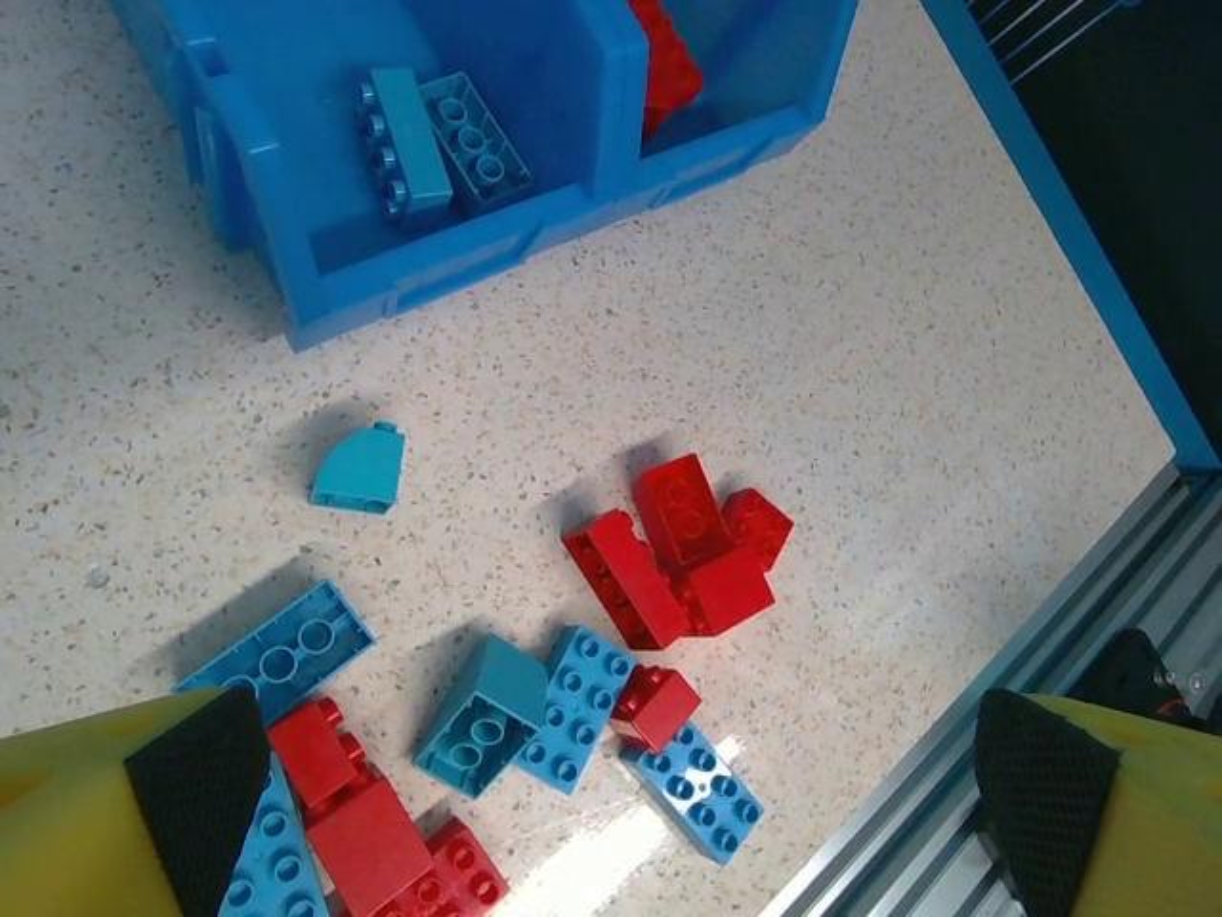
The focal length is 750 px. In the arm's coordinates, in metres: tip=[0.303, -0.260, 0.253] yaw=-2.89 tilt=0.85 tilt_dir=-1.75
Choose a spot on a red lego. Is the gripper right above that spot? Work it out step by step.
Red lego: pixel (659, 702)
Where the gripper would land: (368, 687)
Error right in the picture ≈ 0.119 m
Error up in the picture ≈ -0.005 m
Picture right, in the arm's axes = (cos(yaw), sin(yaw)) = (cos(-2.89), sin(-2.89)) = (-0.969, -0.249)
Picture up, in the arm's axes = (-sin(yaw), cos(yaw)) = (0.249, -0.969)
Move = error right × picture right + error up × picture up = 0.119 × (-0.969, -0.249) + (-0.005) × (0.249, -0.969) = (-0.117, -0.025) m
New position = tip + move = (0.303, -0.260) + (-0.117, -0.025) = (0.186, -0.285) m
Length of the move = √((-0.117)² + (-0.025)²) = 0.120 m
Lined up (within 0.02 m)? 0.120 ≥ 0.02, so no
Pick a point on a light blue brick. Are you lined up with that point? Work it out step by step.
Light blue brick: pixel (587, 669)
Where the gripper would land: (368, 687)
Error right in the picture ≈ 0.089 m
Error up in the picture ≈ 0.008 m
Picture right, in the arm's axes = (cos(yaw), sin(yaw)) = (cos(-2.89), sin(-2.89)) = (-0.969, -0.249)
Picture up, in the arm's axes = (-sin(yaw), cos(yaw)) = (0.249, -0.969)
Move = error right × picture right + error up × picture up = 0.089 × (-0.969, -0.249) + 0.008 × (0.249, -0.969) = (-0.084, -0.030) m
New position = tip + move = (0.303, -0.260) + (-0.084, -0.030) = (0.219, -0.290) m
Length of the move = √((-0.084)² + (-0.030)²) = 0.089 m
Lined up (within 0.02 m)? 0.089 ≥ 0.02, so no
